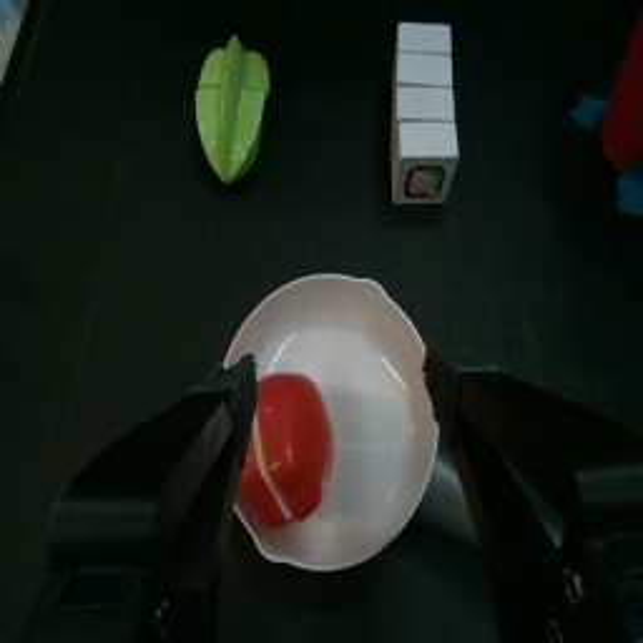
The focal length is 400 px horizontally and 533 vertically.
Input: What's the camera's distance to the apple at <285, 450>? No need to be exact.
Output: About 17 cm.
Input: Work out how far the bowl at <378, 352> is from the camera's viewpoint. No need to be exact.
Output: About 22 cm.
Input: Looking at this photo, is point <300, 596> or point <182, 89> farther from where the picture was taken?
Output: Point <182, 89>.
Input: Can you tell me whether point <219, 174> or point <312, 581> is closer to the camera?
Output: Point <312, 581>.
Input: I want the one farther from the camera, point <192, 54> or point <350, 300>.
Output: Point <192, 54>.
